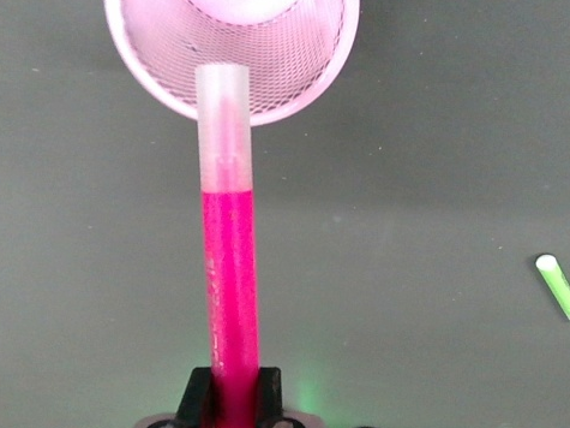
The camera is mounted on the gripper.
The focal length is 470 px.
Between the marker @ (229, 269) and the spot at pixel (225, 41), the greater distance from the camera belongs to the spot at pixel (225, 41).
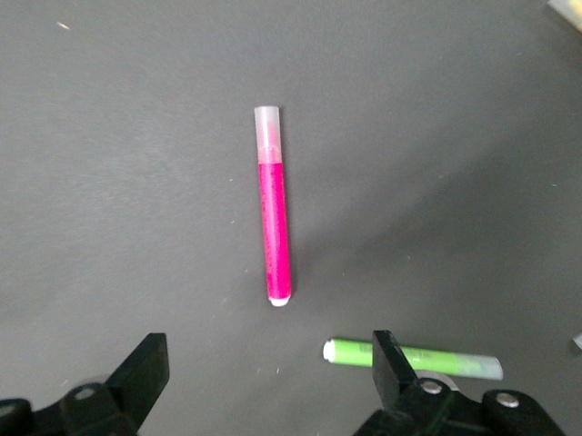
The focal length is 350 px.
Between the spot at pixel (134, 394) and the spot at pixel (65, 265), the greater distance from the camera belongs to the spot at pixel (65, 265).
